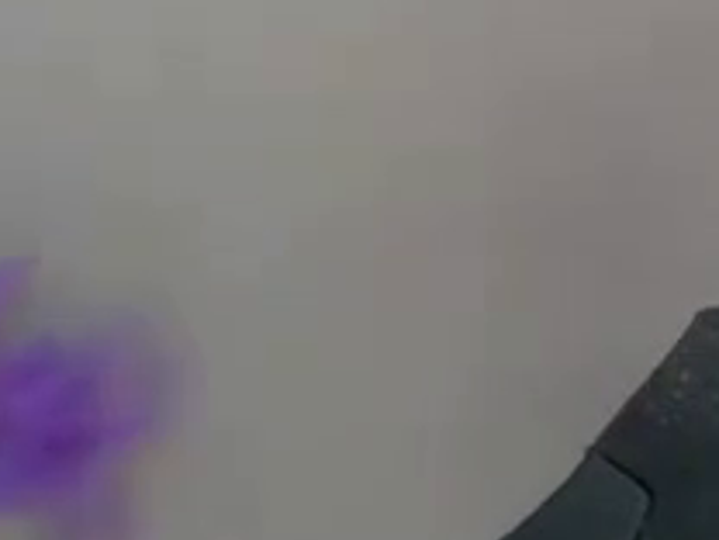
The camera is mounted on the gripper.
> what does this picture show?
a blurry purple object is partly in view at the left edge against a plain grayish background, with part of a dark gripper in the bottom right corner.
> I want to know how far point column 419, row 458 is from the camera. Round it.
Approximately 0.12 meters.
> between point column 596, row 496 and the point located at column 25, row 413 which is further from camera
The point located at column 25, row 413.
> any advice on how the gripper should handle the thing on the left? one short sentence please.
it's too blurry and cut off to tell what it is, so get a clearer view first and then grip it gently.
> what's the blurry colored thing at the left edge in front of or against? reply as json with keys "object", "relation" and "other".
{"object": "blurry purple thing", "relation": "against", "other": "plain grayish background"}
